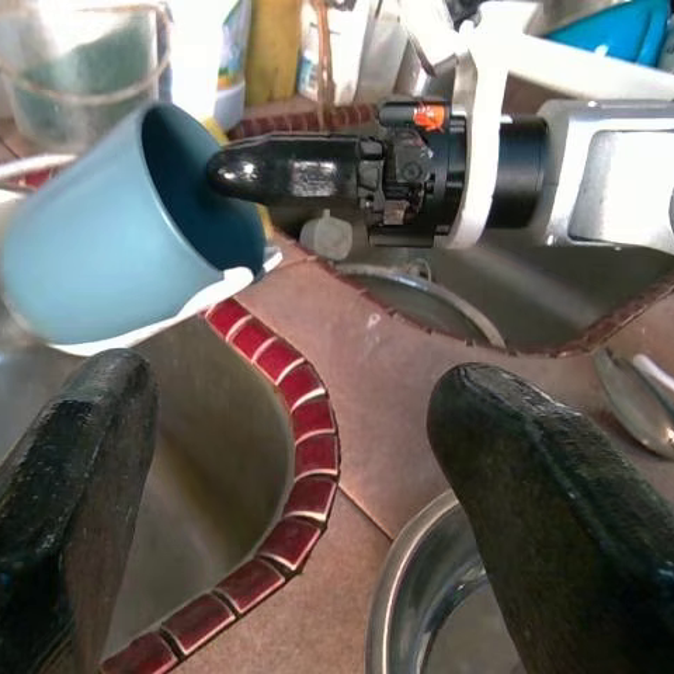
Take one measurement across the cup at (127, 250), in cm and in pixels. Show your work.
Actual size ≈ 7.7 cm
Opposite edges: (74, 162), (172, 324)
Size in pixels = √((172 − 74)² + (324 − 162)²) = 189 px
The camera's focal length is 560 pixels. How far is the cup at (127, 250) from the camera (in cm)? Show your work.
Depth = focal length × actual size ÷ size in pixels = 560 × 7.7 ÷ 189 = 22.8 cm
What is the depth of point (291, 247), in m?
0.34
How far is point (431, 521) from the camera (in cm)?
16.5
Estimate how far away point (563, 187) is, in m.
0.20
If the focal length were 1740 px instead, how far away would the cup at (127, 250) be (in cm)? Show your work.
Depth = focal length × actual size ÷ size in pixels = 1740 × 7.7 ÷ 189 = 70.9 cm
